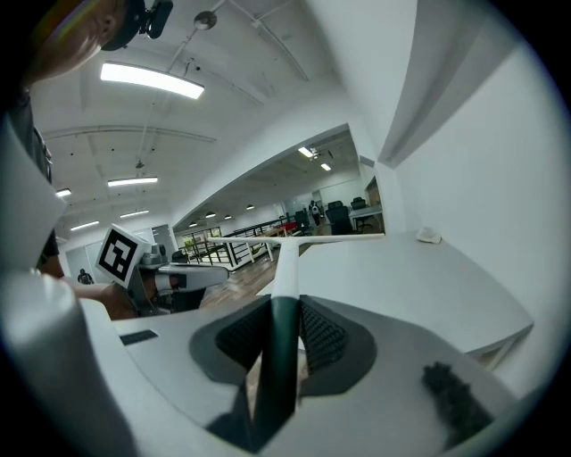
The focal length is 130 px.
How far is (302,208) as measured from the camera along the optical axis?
5302 millimetres

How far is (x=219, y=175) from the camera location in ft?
9.823

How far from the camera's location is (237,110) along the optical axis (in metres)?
2.130

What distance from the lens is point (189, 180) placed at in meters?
3.853

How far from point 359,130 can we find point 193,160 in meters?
4.451

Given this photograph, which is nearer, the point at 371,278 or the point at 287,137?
the point at 371,278

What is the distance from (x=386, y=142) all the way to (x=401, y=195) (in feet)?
2.282

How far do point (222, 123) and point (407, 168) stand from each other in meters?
3.435

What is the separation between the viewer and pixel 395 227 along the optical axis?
1.386 m

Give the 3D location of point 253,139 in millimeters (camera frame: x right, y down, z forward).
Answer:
(-650, -1758, 2291)

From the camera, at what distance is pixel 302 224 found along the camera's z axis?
535.3 centimetres

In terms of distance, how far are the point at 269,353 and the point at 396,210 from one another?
1846mm

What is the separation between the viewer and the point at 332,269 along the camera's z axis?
0.719m

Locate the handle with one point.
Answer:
[272,358]

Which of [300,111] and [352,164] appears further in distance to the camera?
[352,164]

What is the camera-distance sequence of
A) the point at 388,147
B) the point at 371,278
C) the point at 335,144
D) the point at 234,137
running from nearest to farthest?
the point at 371,278, the point at 388,147, the point at 234,137, the point at 335,144

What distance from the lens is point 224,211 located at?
4.846 meters

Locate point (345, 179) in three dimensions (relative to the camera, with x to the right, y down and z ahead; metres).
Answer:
(2.413, -2.095, 5.149)
